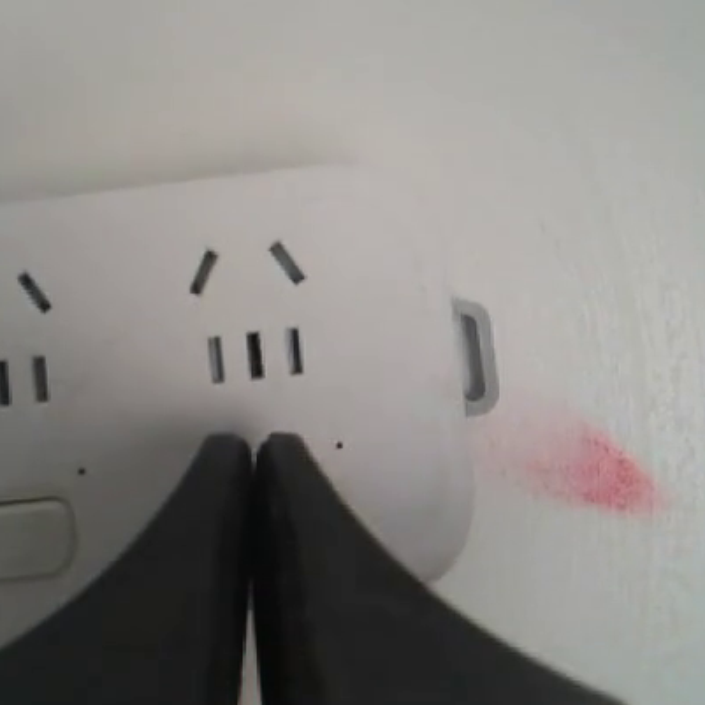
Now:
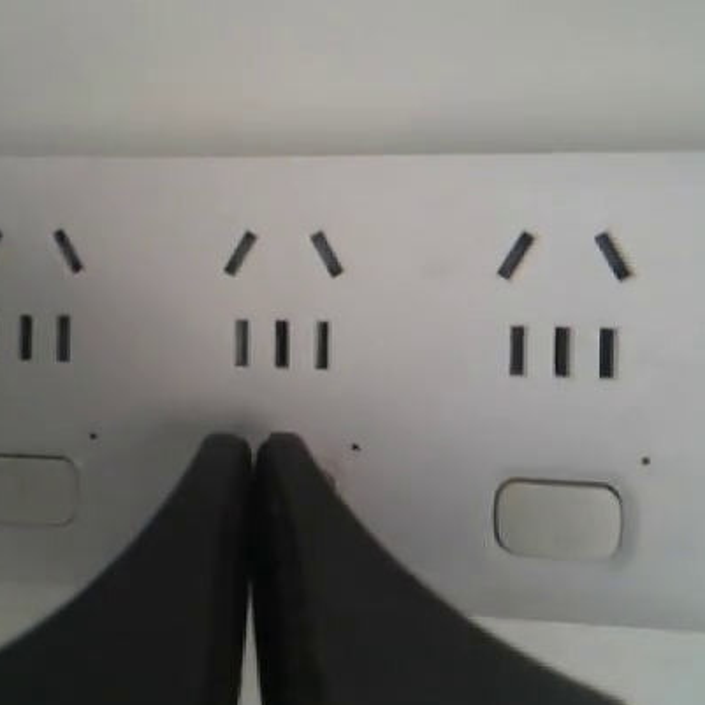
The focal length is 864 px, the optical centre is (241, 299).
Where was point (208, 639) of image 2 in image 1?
on the gripper
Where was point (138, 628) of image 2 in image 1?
on the gripper
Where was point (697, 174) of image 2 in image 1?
[87, 208]
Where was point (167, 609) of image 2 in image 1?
on the gripper
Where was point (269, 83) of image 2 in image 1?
out of view
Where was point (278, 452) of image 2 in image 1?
on the gripper
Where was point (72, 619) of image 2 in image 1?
on the gripper
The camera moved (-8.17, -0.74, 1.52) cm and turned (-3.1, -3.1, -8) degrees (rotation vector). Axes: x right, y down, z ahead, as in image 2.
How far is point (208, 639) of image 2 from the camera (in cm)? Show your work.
Match in image 1: it moves with the camera, so can't triangulate
Depth by eye ≈ 6.8 cm
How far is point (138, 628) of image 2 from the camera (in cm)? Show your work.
Match in image 1: it moves with the camera, so can't triangulate
Depth by eye ≈ 7.0 cm
